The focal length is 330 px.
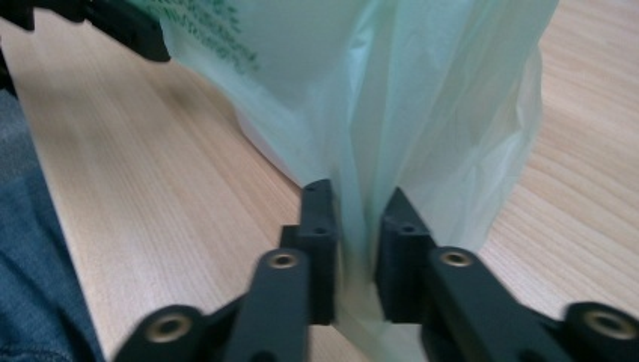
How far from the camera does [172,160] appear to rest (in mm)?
201

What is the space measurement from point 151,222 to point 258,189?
59 millimetres

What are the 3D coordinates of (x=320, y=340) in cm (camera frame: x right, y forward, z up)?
(0.0, 12.7, -6.2)

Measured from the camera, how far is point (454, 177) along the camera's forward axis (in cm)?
17.0

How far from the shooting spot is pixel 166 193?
0.185 metres

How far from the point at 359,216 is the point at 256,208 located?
95 millimetres

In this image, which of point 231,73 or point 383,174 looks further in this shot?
point 231,73

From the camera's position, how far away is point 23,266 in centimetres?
24.8

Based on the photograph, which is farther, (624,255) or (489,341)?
(624,255)

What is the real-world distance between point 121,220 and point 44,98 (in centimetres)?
14.6

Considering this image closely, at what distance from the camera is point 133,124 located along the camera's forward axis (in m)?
0.222

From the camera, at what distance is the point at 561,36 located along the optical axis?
286 millimetres

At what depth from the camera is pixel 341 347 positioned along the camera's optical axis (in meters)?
0.118

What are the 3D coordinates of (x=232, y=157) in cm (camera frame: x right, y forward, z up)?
(-5.3, 20.2, 1.4)

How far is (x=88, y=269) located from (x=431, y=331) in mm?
163

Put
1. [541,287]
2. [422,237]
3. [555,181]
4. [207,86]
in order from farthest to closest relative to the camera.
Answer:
[207,86] → [555,181] → [541,287] → [422,237]

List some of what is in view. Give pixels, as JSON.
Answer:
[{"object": "bag", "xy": [422, 113]}]

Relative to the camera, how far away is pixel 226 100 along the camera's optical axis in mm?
236
